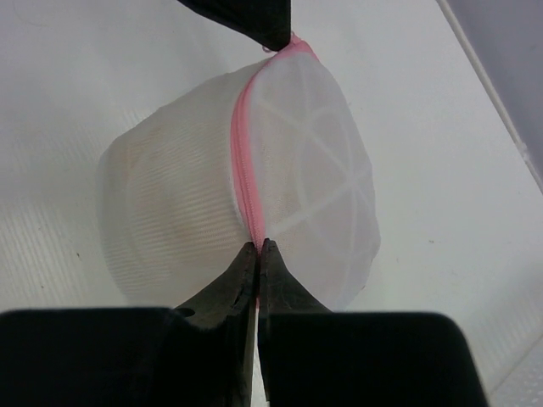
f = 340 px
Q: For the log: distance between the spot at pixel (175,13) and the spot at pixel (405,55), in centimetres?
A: About 27.6 centimetres
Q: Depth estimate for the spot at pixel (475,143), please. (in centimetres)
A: About 41.8 centimetres
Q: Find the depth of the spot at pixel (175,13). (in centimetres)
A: About 34.7 centimetres
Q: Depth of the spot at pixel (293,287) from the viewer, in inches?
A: About 3.6 inches
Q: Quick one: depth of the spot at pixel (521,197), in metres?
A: About 0.421 metres
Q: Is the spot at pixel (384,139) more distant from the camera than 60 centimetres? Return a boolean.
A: False
